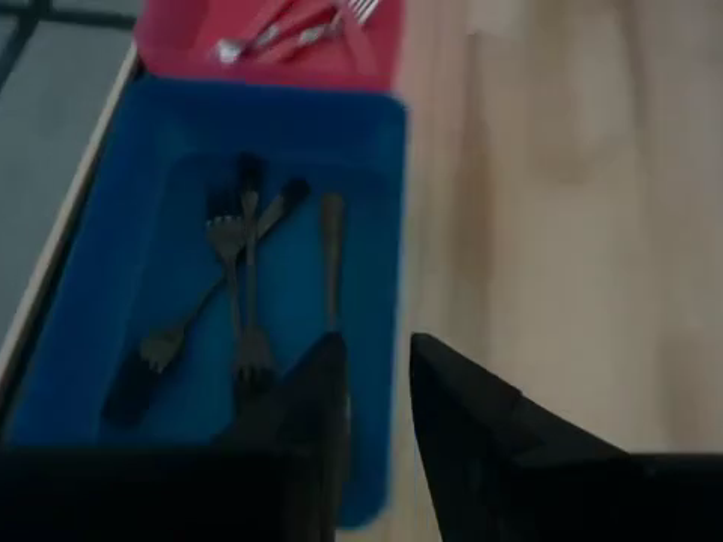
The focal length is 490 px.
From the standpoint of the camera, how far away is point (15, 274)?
120.6 centimetres

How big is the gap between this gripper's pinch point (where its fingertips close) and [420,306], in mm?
210

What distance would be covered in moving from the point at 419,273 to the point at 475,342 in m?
0.06

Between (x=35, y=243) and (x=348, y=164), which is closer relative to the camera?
(x=348, y=164)

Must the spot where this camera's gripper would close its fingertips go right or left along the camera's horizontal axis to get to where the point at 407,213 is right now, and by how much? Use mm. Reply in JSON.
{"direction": "right", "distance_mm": 25}

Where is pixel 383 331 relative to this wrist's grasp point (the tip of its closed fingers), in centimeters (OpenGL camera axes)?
(0.7, -1.8, -20.0)

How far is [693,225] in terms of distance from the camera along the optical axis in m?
0.35

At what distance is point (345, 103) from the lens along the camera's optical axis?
0.32 meters

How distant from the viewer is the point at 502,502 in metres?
0.06

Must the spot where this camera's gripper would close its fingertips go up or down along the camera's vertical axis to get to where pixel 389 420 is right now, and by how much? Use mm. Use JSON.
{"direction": "down", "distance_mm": 55}

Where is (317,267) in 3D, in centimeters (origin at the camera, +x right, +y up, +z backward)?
(-3.0, 0.2, -32.5)

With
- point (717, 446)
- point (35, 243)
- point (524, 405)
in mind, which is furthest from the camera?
point (35, 243)

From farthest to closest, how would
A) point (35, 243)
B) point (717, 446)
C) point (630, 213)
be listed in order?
point (35, 243) → point (630, 213) → point (717, 446)

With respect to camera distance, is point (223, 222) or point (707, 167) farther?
point (707, 167)

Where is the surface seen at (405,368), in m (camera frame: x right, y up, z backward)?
(0.027, -0.060, -0.302)

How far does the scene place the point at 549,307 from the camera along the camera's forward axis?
31.9 centimetres

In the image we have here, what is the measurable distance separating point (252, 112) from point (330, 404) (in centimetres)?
29.9

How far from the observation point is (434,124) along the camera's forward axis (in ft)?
1.23

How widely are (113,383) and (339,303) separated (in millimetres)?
146

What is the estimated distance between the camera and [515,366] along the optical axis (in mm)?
304

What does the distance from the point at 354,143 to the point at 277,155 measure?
2.29 inches

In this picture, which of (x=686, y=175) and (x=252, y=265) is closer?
(x=252, y=265)

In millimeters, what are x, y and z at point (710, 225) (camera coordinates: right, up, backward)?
(244, 32, -347)

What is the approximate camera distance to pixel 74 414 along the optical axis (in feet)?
0.88

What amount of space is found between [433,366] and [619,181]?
1.091 ft

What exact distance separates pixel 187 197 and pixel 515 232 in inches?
9.12

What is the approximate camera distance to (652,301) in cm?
32.3
